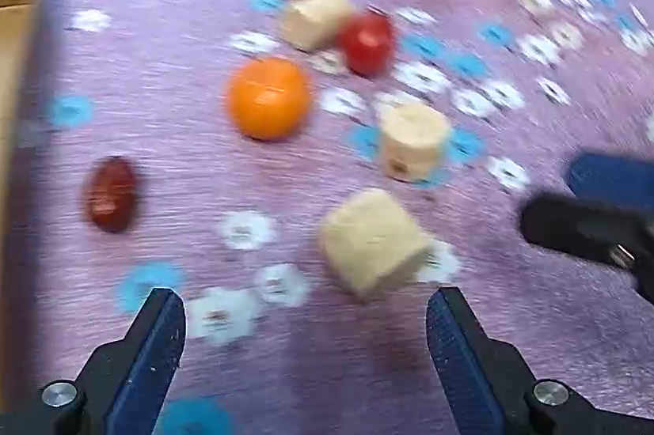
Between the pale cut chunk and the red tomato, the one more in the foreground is the pale cut chunk.
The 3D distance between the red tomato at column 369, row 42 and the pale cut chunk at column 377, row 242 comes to 11 cm.
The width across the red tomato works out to 3 cm.
